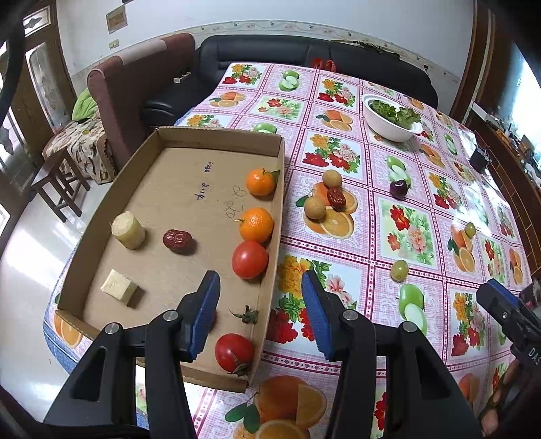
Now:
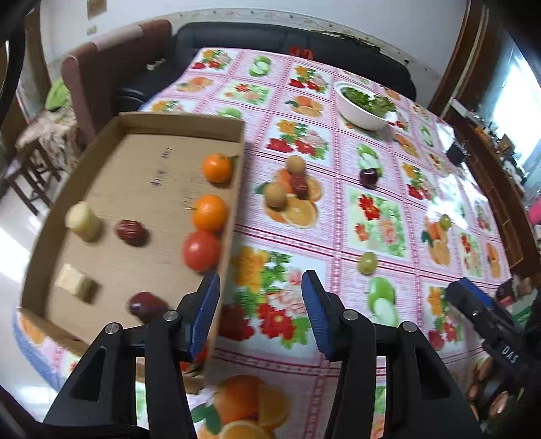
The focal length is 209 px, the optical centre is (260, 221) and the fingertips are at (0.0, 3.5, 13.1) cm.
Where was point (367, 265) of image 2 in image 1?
[398, 272]
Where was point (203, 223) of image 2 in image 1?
[251, 234]
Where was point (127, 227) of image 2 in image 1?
[175, 236]
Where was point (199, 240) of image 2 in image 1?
[247, 250]
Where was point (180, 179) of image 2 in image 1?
[223, 191]
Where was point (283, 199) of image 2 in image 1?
[322, 211]
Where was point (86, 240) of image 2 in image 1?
[130, 248]
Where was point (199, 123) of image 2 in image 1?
[238, 138]
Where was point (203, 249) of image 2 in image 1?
[252, 258]
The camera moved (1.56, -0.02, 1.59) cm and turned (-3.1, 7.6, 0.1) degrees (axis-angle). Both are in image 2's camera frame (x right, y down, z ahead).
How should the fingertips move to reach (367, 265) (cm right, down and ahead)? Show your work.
In image 1: (398, 272)
Lens distortion: too large to triangulate
Depth ~ 19.2 cm
Right of the camera ~ 11.1 cm
Down from the camera ~ 4.5 cm
Offset = (right, down, depth) - fingertips = (11.1, 4.5, 19.2) - (0.0, 3.5, 13.1) = (11.1, 1.0, 6.1) cm
Between the fingers? no
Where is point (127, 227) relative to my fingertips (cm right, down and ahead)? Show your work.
In image 1: (175, 236)
Lens distortion: too large to triangulate
Depth ~ 16.8 cm
Right of the camera ~ -12.4 cm
Down from the camera ~ 0.5 cm
Offset = (right, down, depth) - fingertips = (-12.4, 0.5, 16.8) - (0.0, 3.5, 13.1) = (-12.4, -3.0, 3.7) cm
Between the fingers? no
